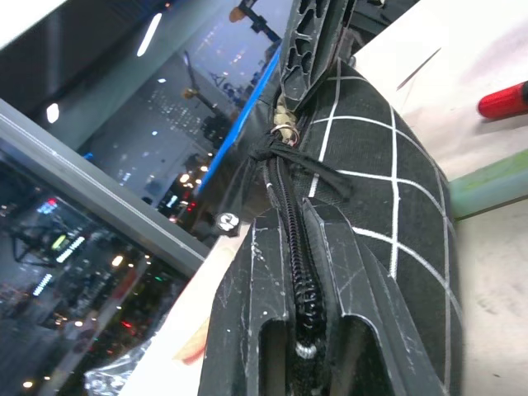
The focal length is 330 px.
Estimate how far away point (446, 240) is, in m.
0.145
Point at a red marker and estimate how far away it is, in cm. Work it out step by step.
Pixel: (508, 102)
Endpoints: (501, 90), (509, 115)
Apparent span = √((509 - 501)² + (115 - 90)²) = 26 px
Actual span ≈ 1.7 cm
Depth = focal length · actual span / apparent span = 330 · 1.7 / 26 = 21.6 cm
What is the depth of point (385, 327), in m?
0.057
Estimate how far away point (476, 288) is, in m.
0.152
